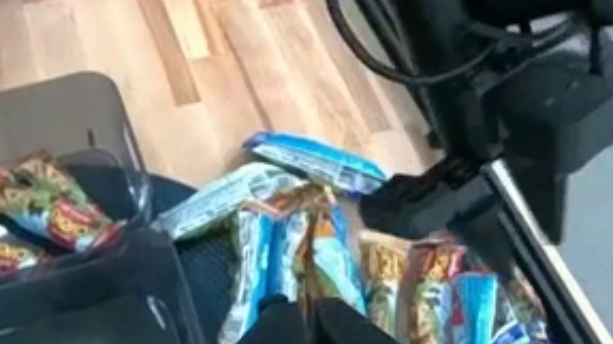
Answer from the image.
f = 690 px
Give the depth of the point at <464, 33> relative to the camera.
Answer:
The camera is 39.2 cm from the point at <464, 33>.
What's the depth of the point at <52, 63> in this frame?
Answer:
It's roughly 62.5 cm from the lens.
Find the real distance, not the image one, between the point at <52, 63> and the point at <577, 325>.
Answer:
Just about 48.8 cm.
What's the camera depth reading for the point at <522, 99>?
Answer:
Roughly 38.5 cm from the viewpoint.
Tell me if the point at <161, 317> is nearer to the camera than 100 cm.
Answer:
yes
